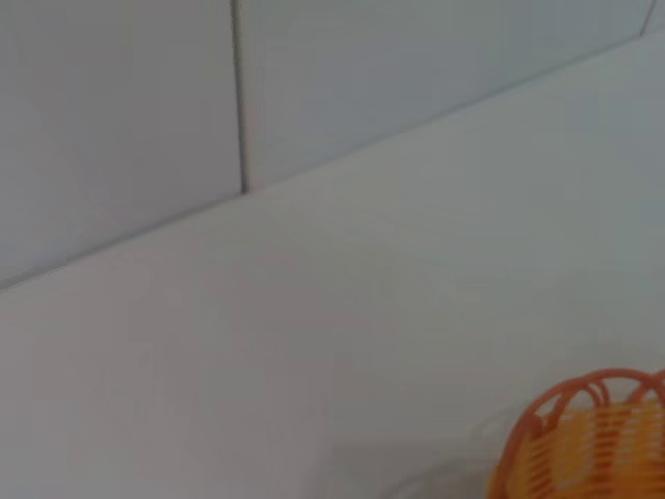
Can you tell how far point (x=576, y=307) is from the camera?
It's about 32.7 centimeters away.
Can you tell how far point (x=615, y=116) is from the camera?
It's about 45.8 centimeters away.
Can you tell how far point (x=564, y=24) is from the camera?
It's about 45.7 centimeters away.
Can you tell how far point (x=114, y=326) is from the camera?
It's about 31.0 centimeters away.
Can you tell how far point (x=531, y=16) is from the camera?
It's about 42.9 centimeters away.
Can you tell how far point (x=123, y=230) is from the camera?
It's about 33.7 centimeters away.
